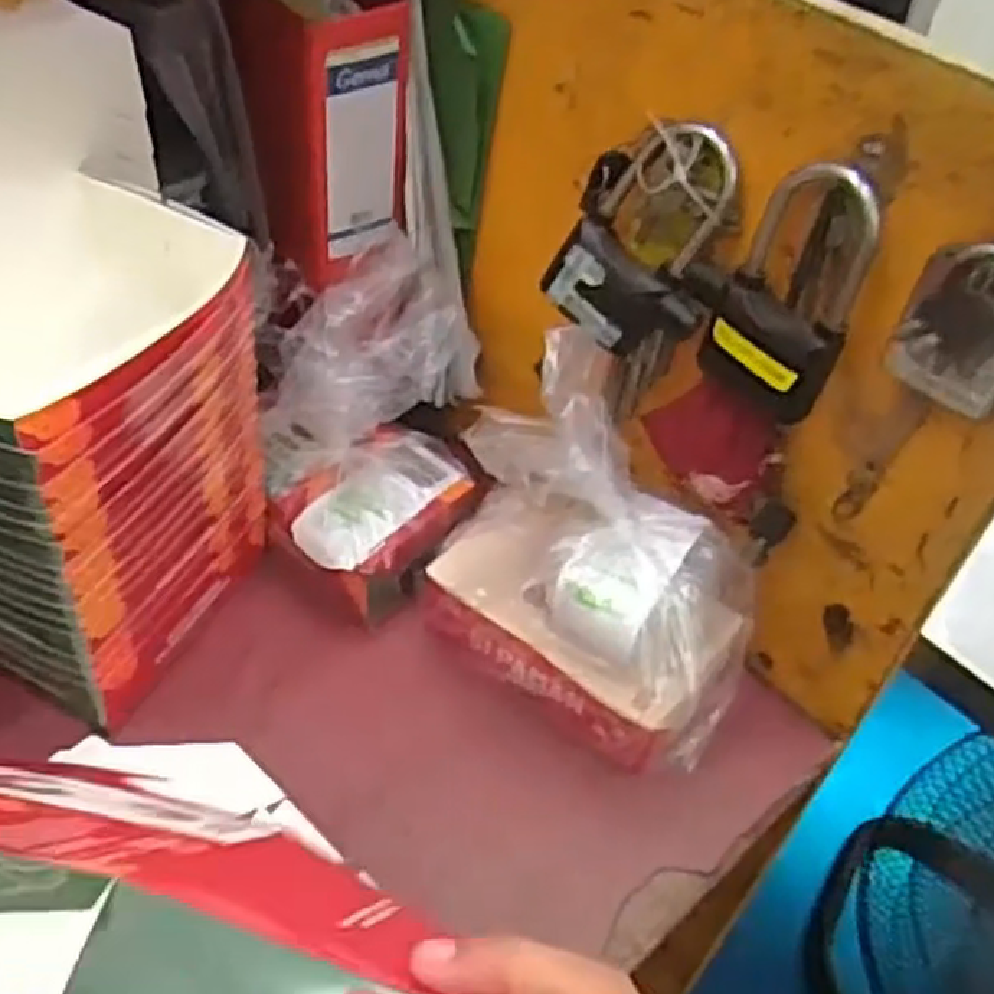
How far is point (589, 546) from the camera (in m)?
0.634
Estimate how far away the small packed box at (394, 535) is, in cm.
79.1
